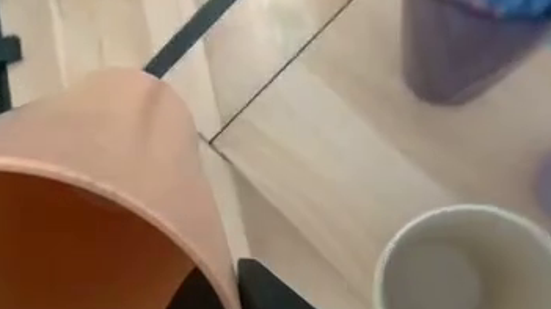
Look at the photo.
Ranking the beige cup at (471, 290) and the surface at (24, 187) by distance from the camera, which comes out farther? the beige cup at (471, 290)
I want to know how far the orange cup at (8, 298) is from the camera. 132 mm
How much more remote from the camera is the surface at (415, 112) than the surface at (503, 63)? 99 mm
So how far away from us is the surface at (148, 167) in this picture? 93 mm
Is the surface at (547, 119) less than 540 mm away from where the picture was taken? Return a boolean. true
How much is the distance from the orange cup at (8, 298) to the beige cup at (471, 290)? 285 mm
Need depth of the surface at (364, 214) from the camera. 354 mm
